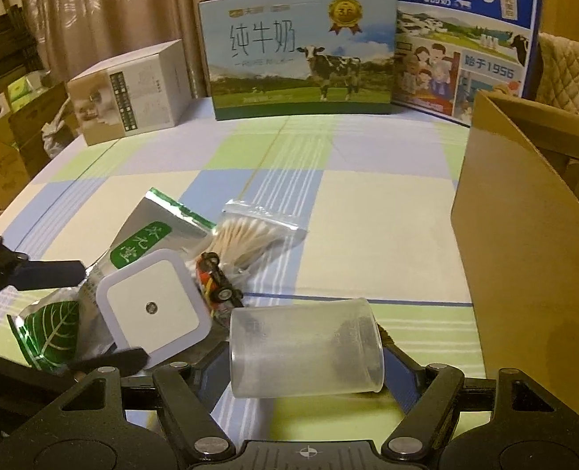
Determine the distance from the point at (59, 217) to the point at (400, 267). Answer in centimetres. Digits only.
40
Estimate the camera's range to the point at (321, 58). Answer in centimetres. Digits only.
43
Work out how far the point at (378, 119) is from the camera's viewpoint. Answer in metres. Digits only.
0.47
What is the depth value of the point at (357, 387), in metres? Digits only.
0.13
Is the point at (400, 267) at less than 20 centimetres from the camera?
No
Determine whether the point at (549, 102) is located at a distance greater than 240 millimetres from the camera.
Yes
